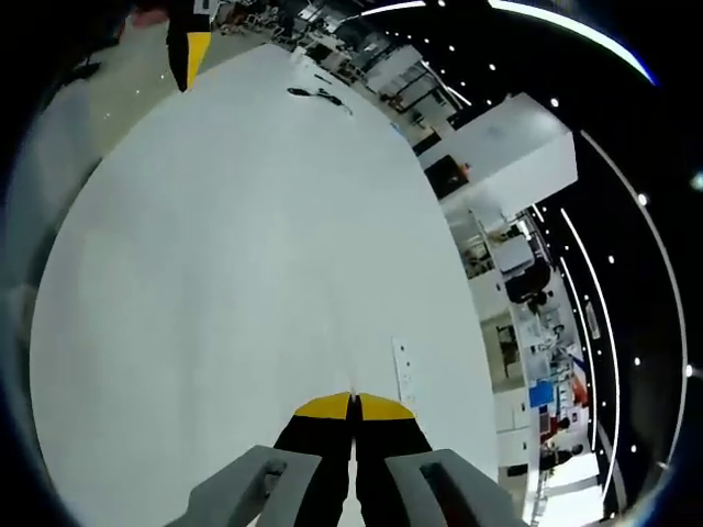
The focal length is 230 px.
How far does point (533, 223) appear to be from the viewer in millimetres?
4233

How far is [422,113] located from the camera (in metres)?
4.32

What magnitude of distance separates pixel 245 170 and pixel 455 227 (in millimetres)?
2754

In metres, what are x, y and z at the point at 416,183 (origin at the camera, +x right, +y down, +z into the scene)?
(0.300, -0.461, 0.988)

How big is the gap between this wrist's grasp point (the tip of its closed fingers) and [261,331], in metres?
0.19

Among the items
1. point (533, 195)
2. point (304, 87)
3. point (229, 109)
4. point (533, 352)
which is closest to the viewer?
point (229, 109)

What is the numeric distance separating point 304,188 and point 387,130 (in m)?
1.04

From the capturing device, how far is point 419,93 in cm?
405.9

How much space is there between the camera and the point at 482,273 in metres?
2.07

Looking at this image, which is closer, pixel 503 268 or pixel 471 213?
pixel 503 268

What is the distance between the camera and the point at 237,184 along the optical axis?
317 mm

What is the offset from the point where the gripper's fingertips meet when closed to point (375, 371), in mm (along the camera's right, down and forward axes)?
(26, 94, 237)

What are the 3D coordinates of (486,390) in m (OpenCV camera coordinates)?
(0.488, 0.397, 0.680)

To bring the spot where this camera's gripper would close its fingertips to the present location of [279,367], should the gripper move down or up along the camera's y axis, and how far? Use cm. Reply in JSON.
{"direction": "down", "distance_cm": 5.0}

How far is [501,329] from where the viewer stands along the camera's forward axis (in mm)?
3940

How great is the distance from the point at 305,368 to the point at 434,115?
588.6 centimetres

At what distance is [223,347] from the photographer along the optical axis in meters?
0.22

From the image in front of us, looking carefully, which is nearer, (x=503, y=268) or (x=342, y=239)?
(x=342, y=239)

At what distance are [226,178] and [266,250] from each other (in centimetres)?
14.6

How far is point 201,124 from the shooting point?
295 mm

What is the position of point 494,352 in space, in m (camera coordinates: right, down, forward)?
(2.413, 1.208, 3.278)

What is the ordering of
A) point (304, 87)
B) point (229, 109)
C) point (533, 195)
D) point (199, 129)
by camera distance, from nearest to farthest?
point (199, 129) → point (229, 109) → point (304, 87) → point (533, 195)

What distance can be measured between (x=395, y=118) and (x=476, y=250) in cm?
409.2

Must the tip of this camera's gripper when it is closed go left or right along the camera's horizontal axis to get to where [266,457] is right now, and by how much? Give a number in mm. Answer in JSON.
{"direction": "left", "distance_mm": 36}

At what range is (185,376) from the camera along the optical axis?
18.0cm

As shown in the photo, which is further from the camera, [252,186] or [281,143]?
[281,143]

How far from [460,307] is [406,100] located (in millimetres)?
5887
